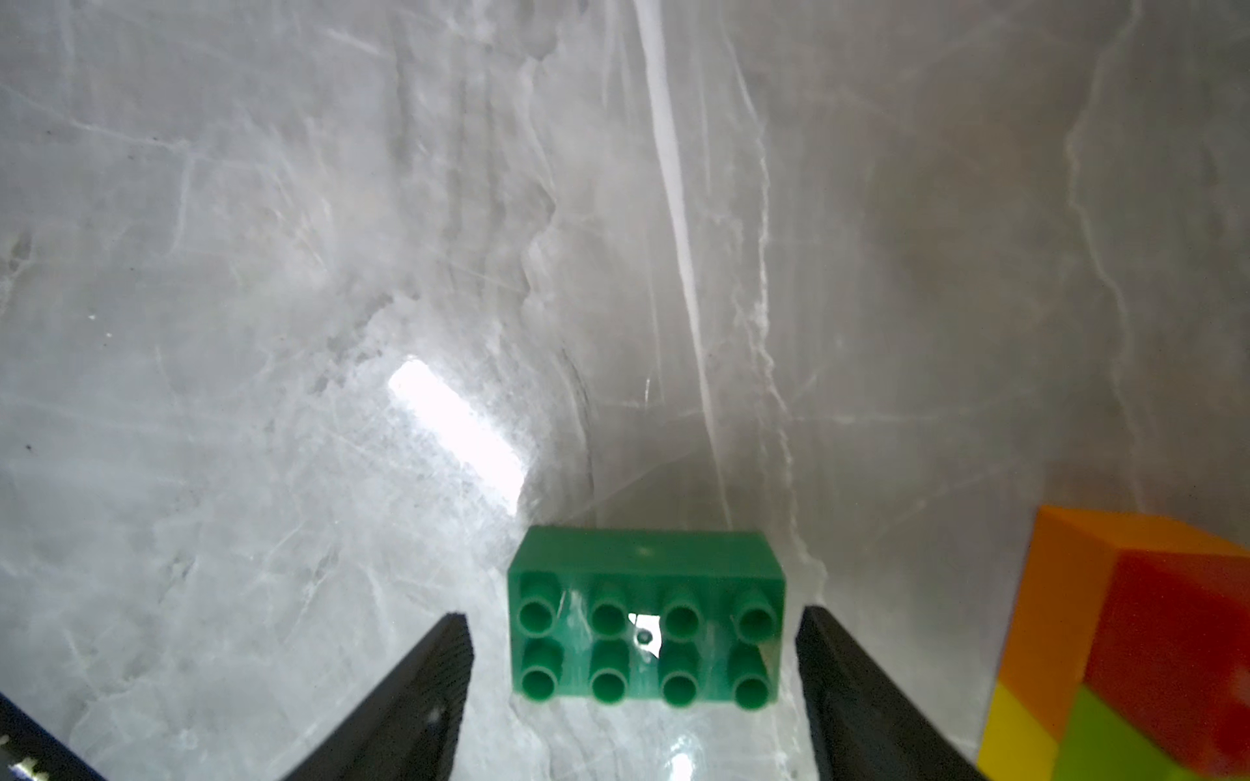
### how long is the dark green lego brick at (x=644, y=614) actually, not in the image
6.0 cm.

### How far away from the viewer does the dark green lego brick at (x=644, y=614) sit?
10.0 cm.

